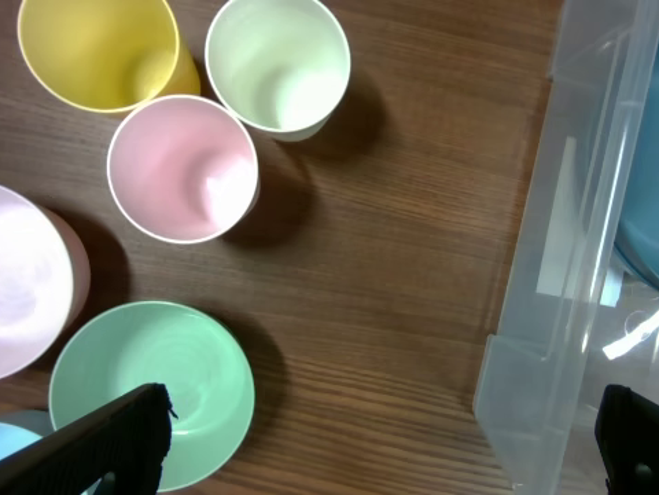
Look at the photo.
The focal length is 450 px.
If you push the yellow cup toward the centre of the photo, on which side of it are you, left or right?
Left
To protect a centred gripper from the green bowl seen at 153,341, on which side should a bumper pad go, left or right?
Left
Gust hitting the green bowl seen at 153,341 on its centre-facing side: would it move right or left in the photo?
Left
A hand reaching in from which edge of the photo is less likely to knock the yellow cup, left or right?
Right
